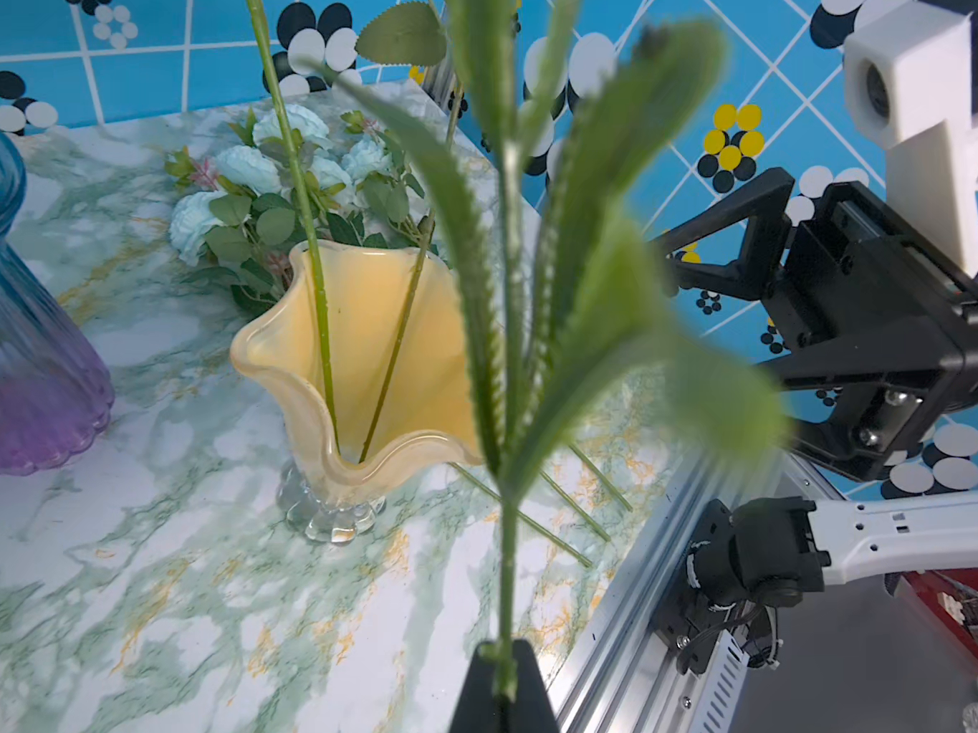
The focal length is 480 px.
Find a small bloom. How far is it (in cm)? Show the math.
Pixel: (195, 218)
Endpoints: (176, 249), (213, 191)
Apparent size = √((213 − 176)² + (249 − 191)²) = 69 px
Real size ≈ 6.3 cm
Distance = focal length × real size / apparent size = 480 × 6.3 / 69 = 43.8 cm
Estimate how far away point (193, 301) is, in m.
0.47
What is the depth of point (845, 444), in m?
0.19
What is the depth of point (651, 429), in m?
0.66
